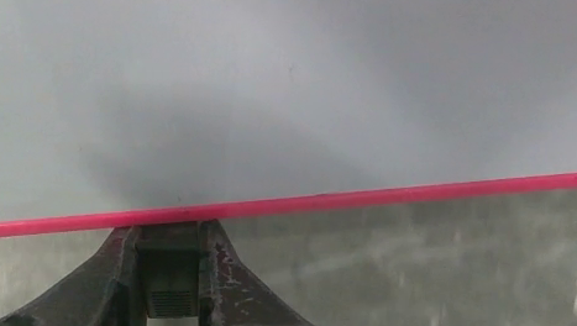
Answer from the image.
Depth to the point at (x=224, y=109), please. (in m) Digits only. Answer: 0.142
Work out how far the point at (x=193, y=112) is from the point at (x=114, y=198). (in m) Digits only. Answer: 0.031
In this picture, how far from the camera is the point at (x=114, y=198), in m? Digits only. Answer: 0.137
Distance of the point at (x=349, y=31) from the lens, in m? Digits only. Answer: 0.146
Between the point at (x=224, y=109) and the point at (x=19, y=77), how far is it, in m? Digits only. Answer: 0.054
